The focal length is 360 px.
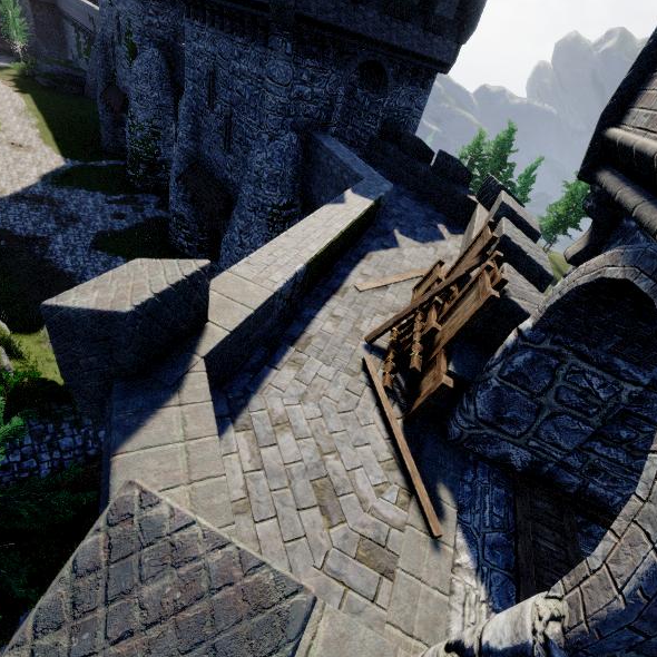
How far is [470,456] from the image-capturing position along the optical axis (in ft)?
18.8

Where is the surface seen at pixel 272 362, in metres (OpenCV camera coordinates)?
(-0.97, 0.57, 6.11)

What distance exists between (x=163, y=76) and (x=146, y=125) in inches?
153

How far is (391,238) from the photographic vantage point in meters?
11.4

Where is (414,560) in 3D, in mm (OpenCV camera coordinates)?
(1001, 2704, 4262)

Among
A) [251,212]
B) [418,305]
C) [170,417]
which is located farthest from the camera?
[251,212]

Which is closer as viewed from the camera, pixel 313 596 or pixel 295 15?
pixel 313 596

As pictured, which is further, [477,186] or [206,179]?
[477,186]

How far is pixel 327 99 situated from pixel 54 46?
74566 mm

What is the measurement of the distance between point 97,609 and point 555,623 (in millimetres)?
2505

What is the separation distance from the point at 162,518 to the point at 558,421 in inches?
191

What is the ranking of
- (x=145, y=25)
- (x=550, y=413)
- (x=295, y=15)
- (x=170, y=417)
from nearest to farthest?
(x=170, y=417)
(x=550, y=413)
(x=295, y=15)
(x=145, y=25)

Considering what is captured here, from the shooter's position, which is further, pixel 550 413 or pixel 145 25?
pixel 145 25

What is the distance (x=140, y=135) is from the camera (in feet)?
93.0

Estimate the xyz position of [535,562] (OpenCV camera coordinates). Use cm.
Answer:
(261, 297, 467)

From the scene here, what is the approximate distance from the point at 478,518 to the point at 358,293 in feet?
16.6

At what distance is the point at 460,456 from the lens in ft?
18.3

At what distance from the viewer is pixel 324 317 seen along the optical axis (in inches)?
291

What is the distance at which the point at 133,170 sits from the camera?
3032 centimetres

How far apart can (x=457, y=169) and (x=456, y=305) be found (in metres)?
10.4

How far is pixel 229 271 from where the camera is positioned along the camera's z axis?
237 inches

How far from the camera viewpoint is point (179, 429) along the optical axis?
368 cm

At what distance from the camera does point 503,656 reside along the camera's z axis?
2281mm
